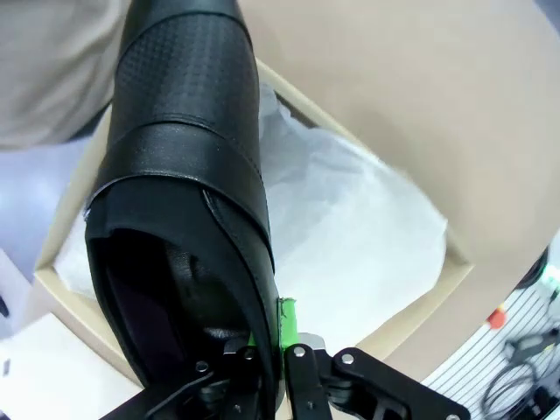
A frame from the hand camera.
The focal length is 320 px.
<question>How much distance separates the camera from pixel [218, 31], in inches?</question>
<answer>Around 4.8 in</answer>
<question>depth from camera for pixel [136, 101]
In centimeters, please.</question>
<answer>Around 10.9 cm</answer>
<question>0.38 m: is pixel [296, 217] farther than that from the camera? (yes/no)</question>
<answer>No</answer>
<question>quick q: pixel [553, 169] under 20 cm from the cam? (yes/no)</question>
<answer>No</answer>
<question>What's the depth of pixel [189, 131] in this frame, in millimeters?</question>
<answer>Around 100 mm</answer>
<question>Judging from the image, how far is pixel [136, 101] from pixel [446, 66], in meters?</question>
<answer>Around 0.373 m</answer>
